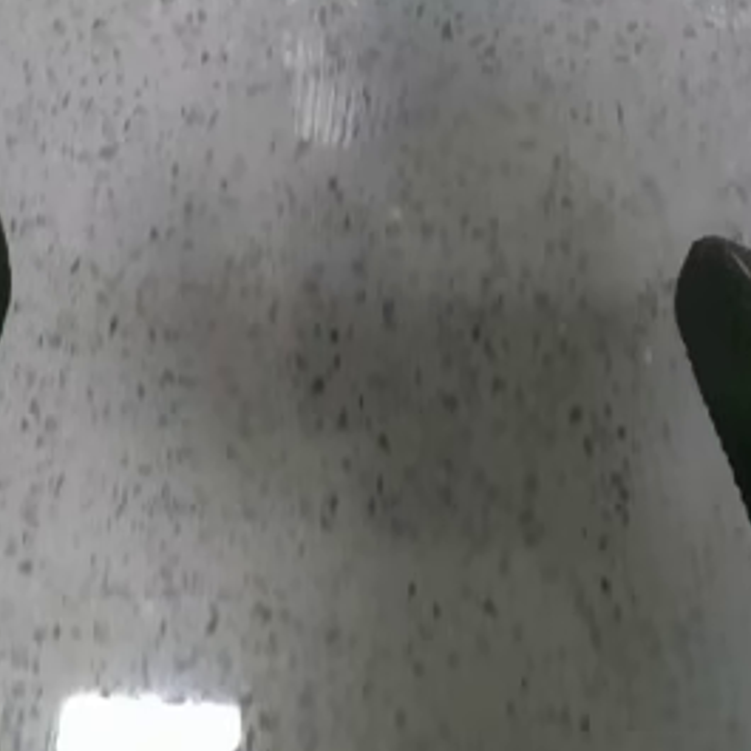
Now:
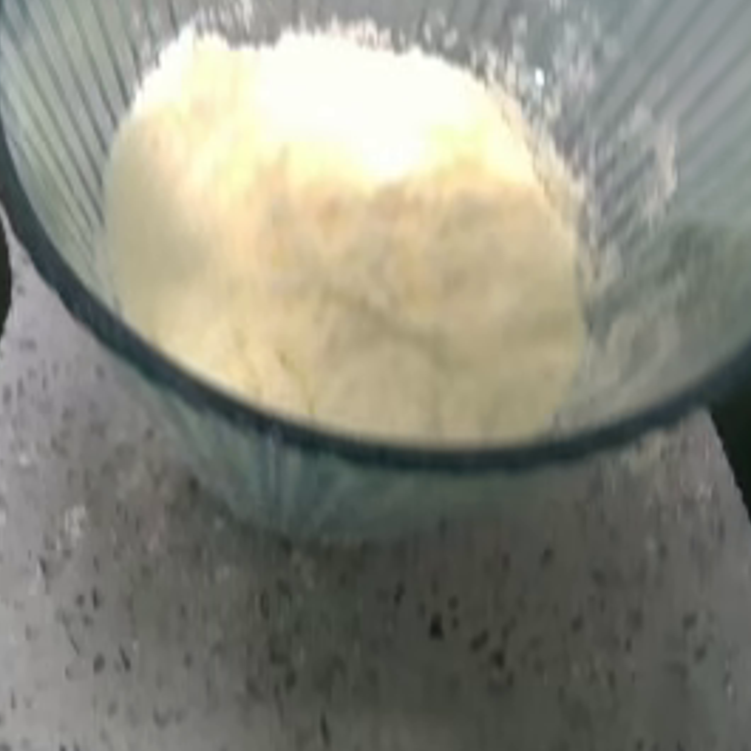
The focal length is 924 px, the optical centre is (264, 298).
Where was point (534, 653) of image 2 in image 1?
[516, 46]
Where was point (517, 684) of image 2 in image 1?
[503, 66]
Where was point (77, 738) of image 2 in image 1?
[192, 102]
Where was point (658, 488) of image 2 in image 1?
out of view
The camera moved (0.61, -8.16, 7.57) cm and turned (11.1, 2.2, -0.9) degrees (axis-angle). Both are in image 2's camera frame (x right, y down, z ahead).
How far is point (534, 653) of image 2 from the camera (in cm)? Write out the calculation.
Same point in image 1: (516, 46)
Lens distortion: small
Corrected for the turn = (516, 46) rotated by (-11.1, -2.2, 0.9) degrees = (473, 236)
Parallax in y = 236 - 653 = -417 px
Pixels from centre = 236 - 298 = -62 px
Depth = (focal length * move down - pixels from centre * move ahead) / parallax = (924 * (-8.16) - (-62) * 7.57) / (-417) = (-7539.84 - (-469.34)) / (-417) = -7070.5 / (-417) = 17.0 cm
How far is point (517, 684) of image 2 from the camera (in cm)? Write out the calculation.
Same point in image 1: (503, 66)
Lens distortion: small
Corrected for the turn = (503, 66) rotated by (-11.1, -2.2, 0.9) degrees = (461, 254)
Parallax in y = 254 - 684 = -430 px
Pixels from centre = 254 - 298 = -44 px
Depth = (focal length * move down - pixels from centre * move ahead) / parallax = (924 * (-8.16) - (-44) * 7.57) / (-430) = (-7539.84 - (-333.08)) / (-430) = -7206.76 / (-430) = 16.8 cm
